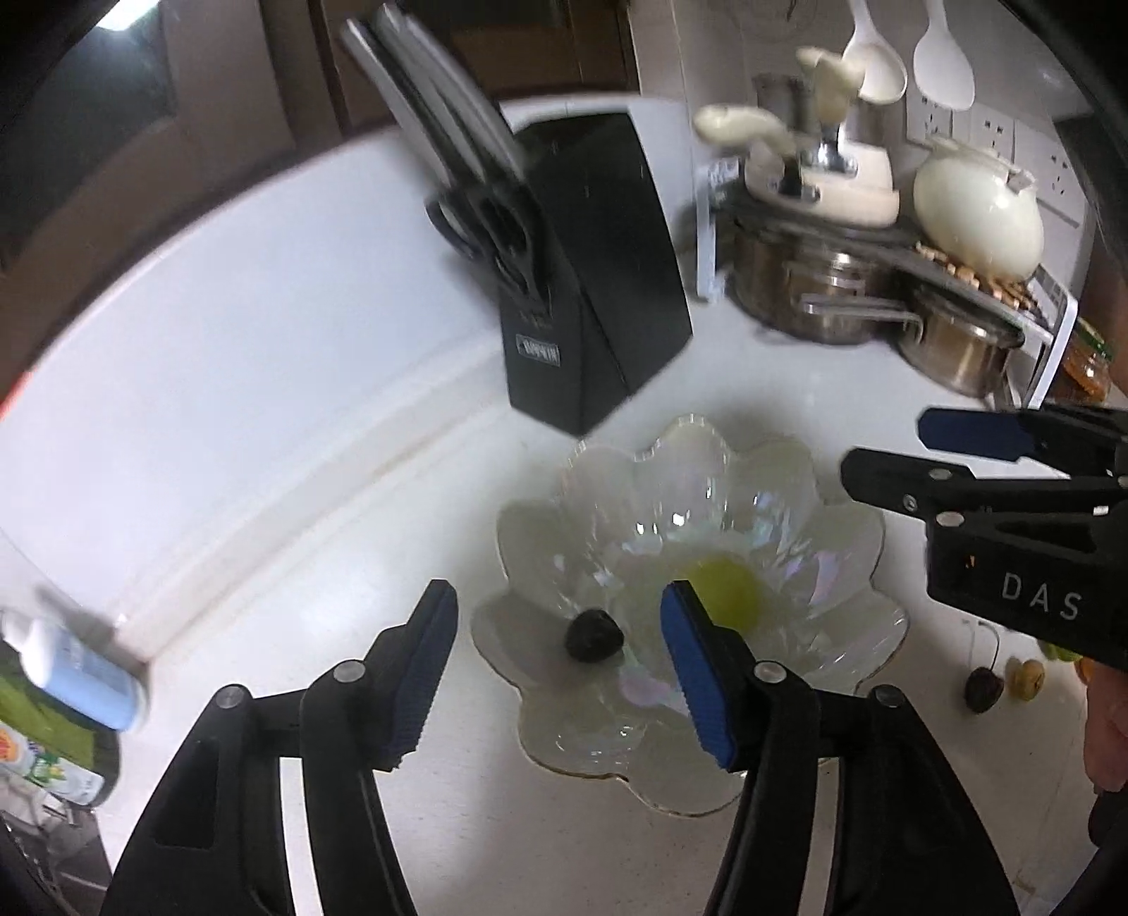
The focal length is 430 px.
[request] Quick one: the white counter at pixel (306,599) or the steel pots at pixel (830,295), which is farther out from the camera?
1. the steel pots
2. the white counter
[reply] 1
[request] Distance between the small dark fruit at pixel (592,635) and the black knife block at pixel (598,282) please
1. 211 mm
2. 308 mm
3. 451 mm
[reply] 1
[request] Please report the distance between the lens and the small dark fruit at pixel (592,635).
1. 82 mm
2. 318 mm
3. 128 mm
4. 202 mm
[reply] 4
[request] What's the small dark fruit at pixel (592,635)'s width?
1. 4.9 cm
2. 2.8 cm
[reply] 2
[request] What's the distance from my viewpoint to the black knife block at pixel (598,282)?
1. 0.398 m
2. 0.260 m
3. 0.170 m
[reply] 2
